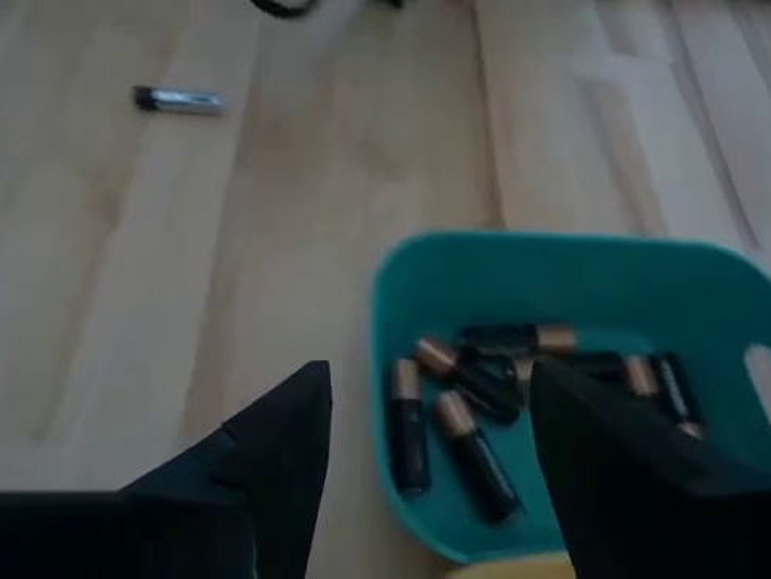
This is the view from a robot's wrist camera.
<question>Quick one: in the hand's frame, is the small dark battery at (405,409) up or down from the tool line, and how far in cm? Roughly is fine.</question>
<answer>down: 5</answer>
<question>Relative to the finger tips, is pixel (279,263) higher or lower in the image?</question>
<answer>higher</answer>
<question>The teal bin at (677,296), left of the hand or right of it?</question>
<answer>right</answer>
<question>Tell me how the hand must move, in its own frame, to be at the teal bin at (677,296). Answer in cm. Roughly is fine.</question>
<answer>right: 11, down: 2 and forward: 10</answer>
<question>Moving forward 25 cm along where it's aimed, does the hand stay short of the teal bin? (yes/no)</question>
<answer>no</answer>
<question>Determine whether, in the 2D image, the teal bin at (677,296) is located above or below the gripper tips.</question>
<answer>above</answer>
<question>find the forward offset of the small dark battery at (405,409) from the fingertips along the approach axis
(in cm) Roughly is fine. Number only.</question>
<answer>7</answer>
